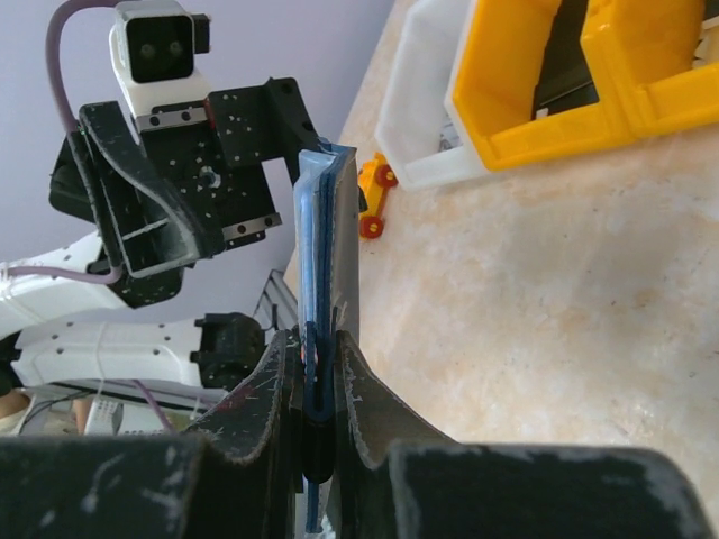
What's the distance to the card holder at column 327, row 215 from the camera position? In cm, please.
11.5 centimeters.

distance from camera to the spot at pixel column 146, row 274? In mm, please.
265 millimeters from the camera.

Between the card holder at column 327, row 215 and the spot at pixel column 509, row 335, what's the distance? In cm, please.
They're about 28.5 centimeters apart.

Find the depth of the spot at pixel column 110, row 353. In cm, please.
It's roughly 50.8 centimeters from the lens.

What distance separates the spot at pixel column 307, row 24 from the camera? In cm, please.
Its depth is about 76.7 centimeters.

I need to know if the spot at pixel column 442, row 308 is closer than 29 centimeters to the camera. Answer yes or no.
No

